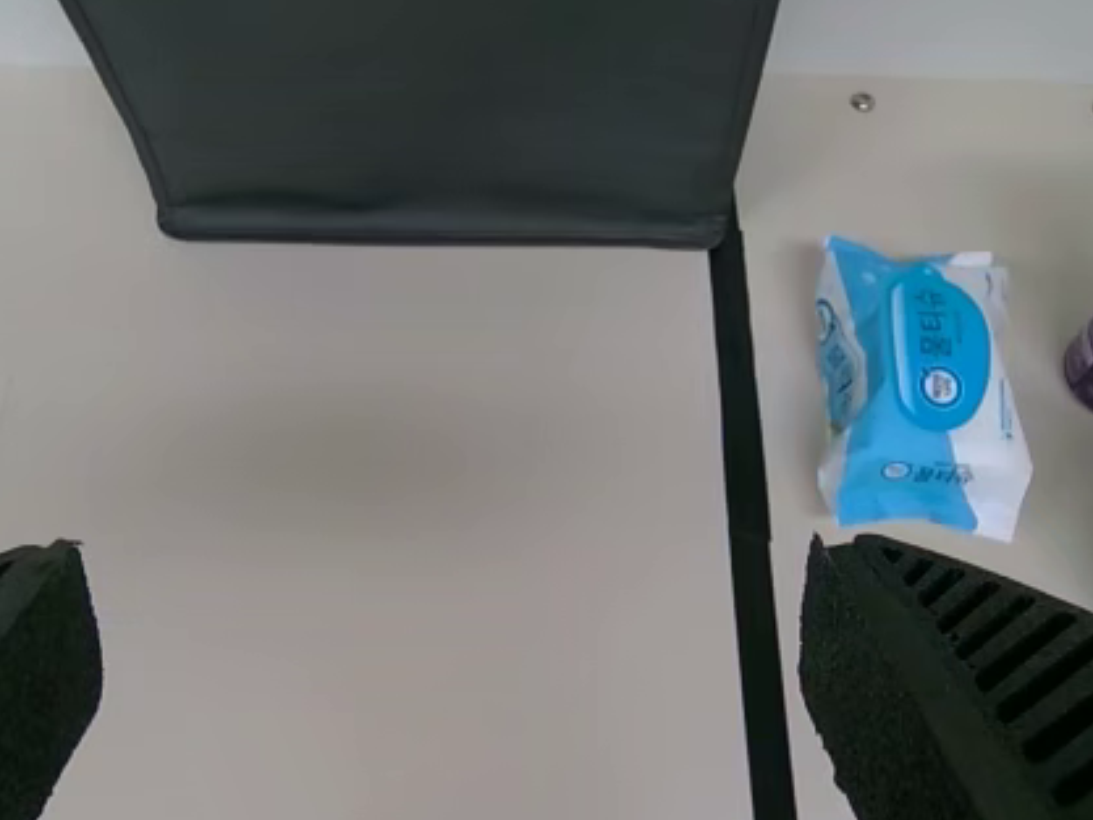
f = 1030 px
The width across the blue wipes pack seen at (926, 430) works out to 3.1 inches.
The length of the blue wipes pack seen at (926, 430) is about 4.7 inches.
